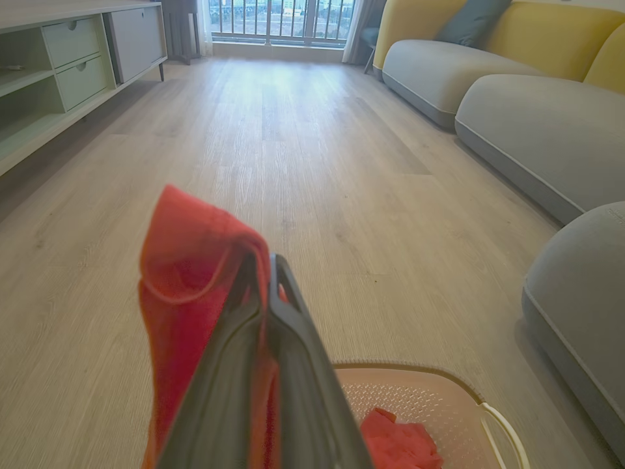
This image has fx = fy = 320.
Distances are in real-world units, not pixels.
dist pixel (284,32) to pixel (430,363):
3.89 meters
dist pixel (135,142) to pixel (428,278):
1.35 meters
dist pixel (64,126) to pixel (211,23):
2.99 meters
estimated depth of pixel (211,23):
3.31 meters
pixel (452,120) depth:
1.83 meters
